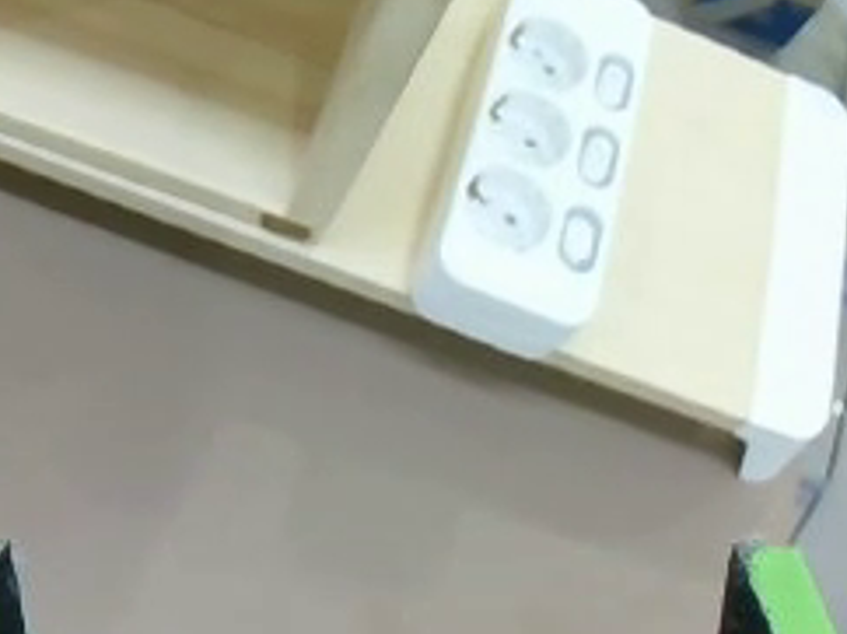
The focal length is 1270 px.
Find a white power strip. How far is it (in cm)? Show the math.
Pixel: (530, 145)
Edge pixels: (465, 134), (621, 187)
Size in pixels = sqrt((621 - 465)^2 + (187 - 134)^2) = 165 px
Real size ≈ 7.0 cm
Distance = focal length * real size / size in pixels = 1270 * 7.0 / 165 = 53.9 cm
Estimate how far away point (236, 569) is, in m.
0.507
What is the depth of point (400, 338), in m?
0.569
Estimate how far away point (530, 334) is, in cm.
50.2
